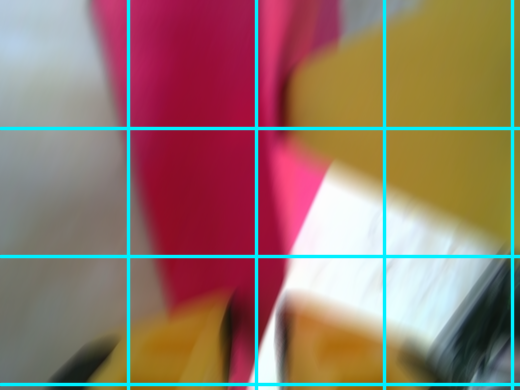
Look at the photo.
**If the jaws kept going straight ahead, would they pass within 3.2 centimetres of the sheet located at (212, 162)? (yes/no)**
no

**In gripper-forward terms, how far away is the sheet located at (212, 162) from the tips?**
1.2 centimetres

